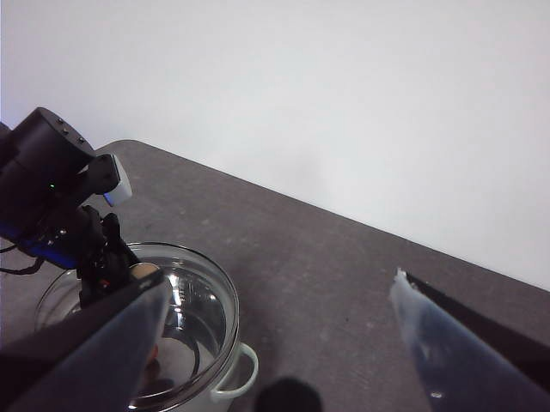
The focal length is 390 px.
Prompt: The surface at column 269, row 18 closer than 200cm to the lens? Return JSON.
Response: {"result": true}

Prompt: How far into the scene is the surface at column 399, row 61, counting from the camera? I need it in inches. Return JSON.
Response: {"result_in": 27.3}

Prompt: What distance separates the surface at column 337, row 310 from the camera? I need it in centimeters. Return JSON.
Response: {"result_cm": 70.3}

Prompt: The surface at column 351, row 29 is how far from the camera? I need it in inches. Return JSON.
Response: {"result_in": 27.7}

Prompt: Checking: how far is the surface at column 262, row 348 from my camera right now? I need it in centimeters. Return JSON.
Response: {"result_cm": 62.4}

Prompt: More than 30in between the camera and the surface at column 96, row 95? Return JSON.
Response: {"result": true}

